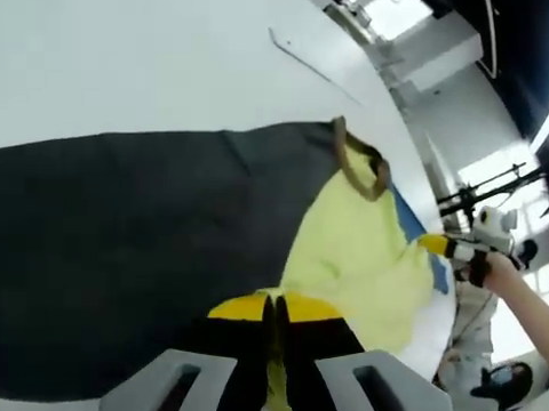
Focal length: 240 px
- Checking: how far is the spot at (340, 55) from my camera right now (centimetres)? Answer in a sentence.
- The spot at (340, 55) lies at roughly 50.9 cm from the camera.
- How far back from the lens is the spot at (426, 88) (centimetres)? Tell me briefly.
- The depth of the spot at (426, 88) is 342.0 cm.
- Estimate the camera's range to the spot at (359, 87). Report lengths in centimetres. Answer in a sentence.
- From the lens, the spot at (359, 87) is about 49.8 cm away.
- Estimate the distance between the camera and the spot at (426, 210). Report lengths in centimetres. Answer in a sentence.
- The z-distance from the camera to the spot at (426, 210) is 54.0 cm.
